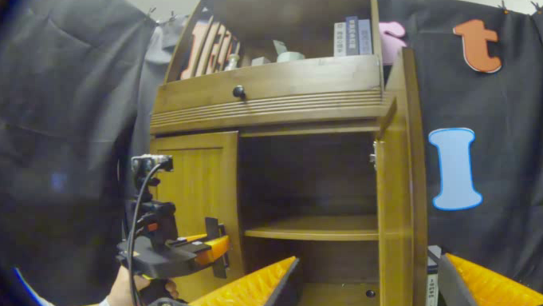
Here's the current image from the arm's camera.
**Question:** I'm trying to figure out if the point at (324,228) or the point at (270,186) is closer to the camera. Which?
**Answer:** point at (324,228)

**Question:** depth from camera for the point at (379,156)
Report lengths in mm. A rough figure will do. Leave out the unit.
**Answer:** 381

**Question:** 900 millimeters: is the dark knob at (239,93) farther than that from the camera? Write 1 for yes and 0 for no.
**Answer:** 0

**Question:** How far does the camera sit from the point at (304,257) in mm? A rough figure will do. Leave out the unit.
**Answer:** 851

